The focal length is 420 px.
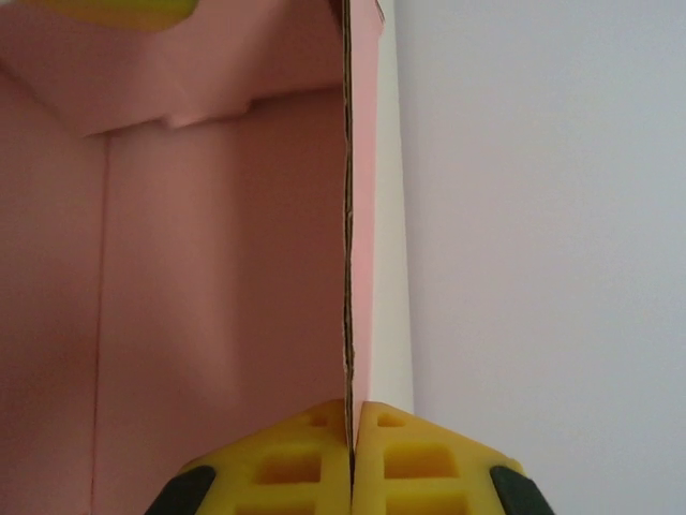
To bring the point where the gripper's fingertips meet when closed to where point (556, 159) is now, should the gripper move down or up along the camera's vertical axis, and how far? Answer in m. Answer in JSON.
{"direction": "up", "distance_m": 0.151}

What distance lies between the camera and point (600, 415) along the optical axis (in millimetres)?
550

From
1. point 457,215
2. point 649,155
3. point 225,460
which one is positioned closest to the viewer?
point 225,460

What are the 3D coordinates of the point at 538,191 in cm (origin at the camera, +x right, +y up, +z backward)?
(23.6, 8.0, -50.8)

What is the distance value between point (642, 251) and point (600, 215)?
0.062 m

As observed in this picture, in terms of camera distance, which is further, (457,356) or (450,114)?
(457,356)

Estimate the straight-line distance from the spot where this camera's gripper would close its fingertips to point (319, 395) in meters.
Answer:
0.042

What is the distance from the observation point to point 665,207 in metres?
0.461

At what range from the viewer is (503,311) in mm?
566

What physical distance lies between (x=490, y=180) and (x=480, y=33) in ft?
0.565

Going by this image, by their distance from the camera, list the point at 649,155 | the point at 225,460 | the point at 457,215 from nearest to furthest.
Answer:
the point at 225,460, the point at 649,155, the point at 457,215

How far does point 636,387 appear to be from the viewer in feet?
1.716

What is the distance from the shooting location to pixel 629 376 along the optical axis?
1.713 ft

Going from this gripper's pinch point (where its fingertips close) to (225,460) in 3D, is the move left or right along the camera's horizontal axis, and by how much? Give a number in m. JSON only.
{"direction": "left", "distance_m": 0.020}

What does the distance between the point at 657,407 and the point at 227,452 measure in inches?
24.78

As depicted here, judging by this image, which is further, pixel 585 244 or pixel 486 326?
pixel 486 326

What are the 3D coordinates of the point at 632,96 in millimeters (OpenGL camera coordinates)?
(310, 173, -446)

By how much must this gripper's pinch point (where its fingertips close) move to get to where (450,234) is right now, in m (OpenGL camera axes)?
(0.142, 0.066, -0.473)

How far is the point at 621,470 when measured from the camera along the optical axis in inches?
21.98

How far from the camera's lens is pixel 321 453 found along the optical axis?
0.069m

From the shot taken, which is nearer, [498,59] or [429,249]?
[498,59]

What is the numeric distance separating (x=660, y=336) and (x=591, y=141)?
248mm

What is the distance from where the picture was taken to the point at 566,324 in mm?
536

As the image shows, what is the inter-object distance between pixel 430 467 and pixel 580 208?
20.01 inches

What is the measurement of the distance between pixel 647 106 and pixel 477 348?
1.162 feet

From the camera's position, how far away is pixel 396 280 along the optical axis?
521mm

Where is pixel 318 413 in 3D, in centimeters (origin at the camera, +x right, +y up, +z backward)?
(-0.5, -3.1, -8.3)
